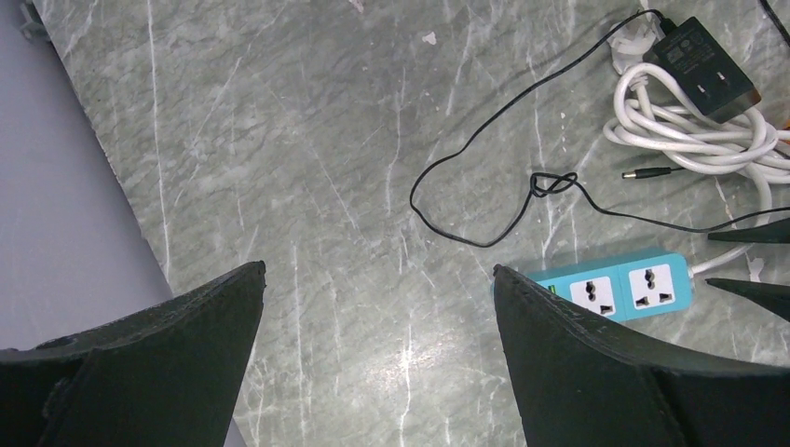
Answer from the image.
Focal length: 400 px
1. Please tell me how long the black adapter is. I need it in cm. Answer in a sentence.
The true length of the black adapter, not its pixel size, is 8.0 centimeters.
